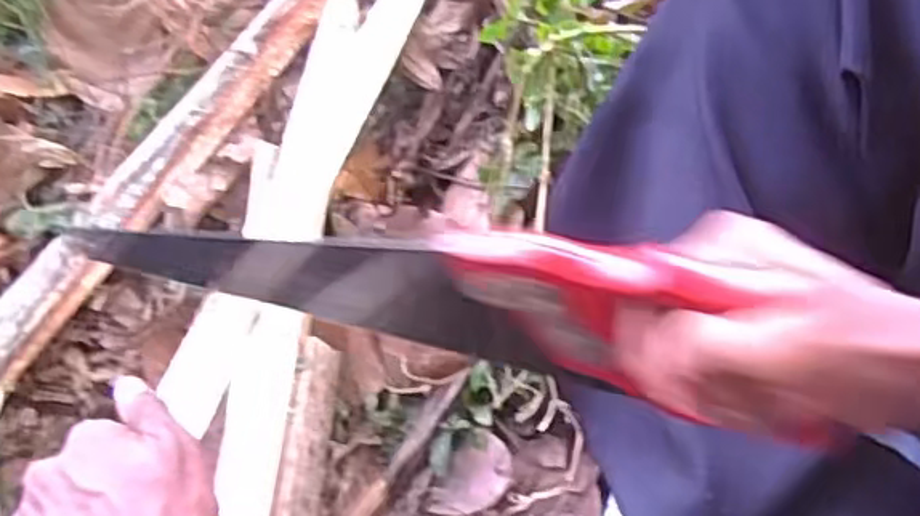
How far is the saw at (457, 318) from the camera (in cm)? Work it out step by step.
Edges: (64, 233), (722, 313)
Actual span ~ 31.2 cm
Apparent span = sqrt((722 - 64)**2 + (313 - 233)**2) = 663 px
Focal length ~ 910 px
Depth = focal length * actual span / apparent span = 910 * 31.2 / 663 = 42.8 cm
